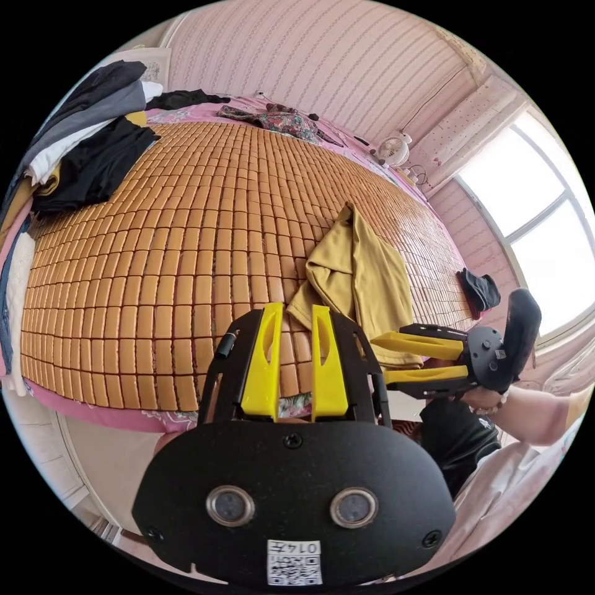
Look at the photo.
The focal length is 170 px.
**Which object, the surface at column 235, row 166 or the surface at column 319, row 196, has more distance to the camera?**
surface at column 319, row 196

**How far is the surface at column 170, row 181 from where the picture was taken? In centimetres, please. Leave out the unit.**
23.9

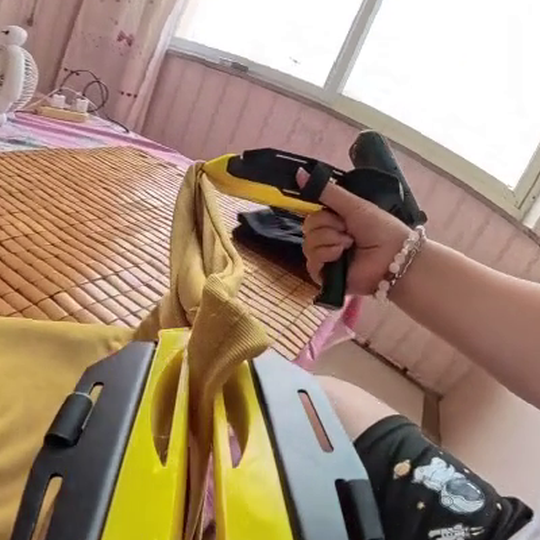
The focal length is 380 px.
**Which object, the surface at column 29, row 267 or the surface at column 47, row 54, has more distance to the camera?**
surface at column 47, row 54

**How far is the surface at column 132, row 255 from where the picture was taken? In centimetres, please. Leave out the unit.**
62.3

